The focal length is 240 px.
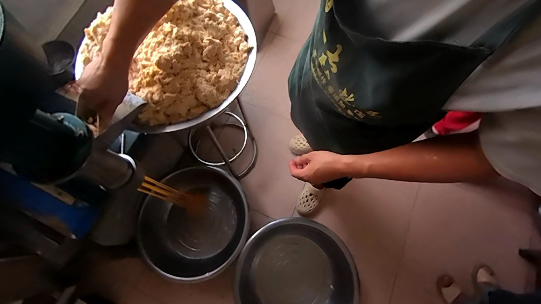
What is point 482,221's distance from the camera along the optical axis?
3.986 feet

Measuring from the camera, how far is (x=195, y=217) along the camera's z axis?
1.312 meters

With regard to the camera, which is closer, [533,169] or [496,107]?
[496,107]

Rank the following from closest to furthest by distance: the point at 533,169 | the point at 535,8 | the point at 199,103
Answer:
1. the point at 535,8
2. the point at 533,169
3. the point at 199,103

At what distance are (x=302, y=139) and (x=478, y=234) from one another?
1.016 meters

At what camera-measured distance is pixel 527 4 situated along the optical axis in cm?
17.0

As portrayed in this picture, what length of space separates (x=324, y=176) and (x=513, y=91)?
32.7 centimetres

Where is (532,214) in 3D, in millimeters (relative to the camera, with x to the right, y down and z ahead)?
(1327, 315, 1208)

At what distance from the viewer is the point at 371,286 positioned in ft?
3.849

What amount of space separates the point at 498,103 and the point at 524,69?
0.039m

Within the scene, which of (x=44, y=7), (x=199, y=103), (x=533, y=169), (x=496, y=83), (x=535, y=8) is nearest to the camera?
(x=535, y=8)

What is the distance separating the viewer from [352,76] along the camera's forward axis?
0.357m

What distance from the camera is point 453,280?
45.30 inches

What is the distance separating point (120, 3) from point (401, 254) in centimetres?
142.3

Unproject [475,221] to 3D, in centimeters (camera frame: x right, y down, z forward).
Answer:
(104.9, 35.5, 122.0)

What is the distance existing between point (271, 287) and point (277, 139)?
0.782 meters

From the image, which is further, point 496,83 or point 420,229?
point 420,229

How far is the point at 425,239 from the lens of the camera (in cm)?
121.7

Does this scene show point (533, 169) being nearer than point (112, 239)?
Yes

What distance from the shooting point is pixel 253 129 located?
1.413 m

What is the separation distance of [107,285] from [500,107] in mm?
1527

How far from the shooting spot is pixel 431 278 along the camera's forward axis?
1181 millimetres

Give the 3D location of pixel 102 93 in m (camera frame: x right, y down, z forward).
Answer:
(-0.312, -0.109, 0.444)
